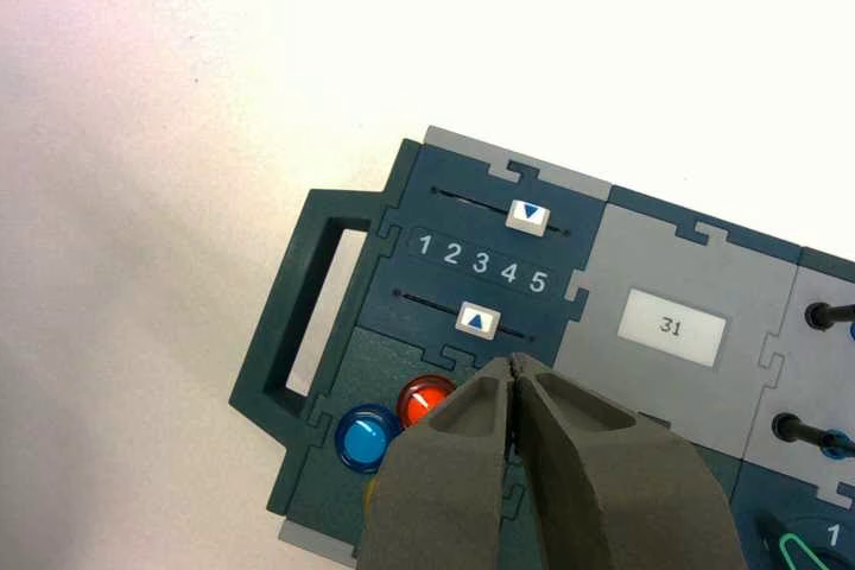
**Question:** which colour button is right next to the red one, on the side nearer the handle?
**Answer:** the blue button

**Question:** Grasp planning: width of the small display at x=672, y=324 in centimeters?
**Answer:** Looks like 2.5 cm.

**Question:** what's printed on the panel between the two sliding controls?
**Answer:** the numbers 1 to 5

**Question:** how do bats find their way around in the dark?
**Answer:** most bats use echolocation, making calls and listening for the echoes.

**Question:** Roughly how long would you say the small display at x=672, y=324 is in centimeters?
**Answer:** That's around 4.8 cm.

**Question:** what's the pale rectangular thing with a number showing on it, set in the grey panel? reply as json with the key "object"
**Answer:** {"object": "small display screen"}

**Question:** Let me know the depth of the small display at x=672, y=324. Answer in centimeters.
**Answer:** 24.5 cm or so.

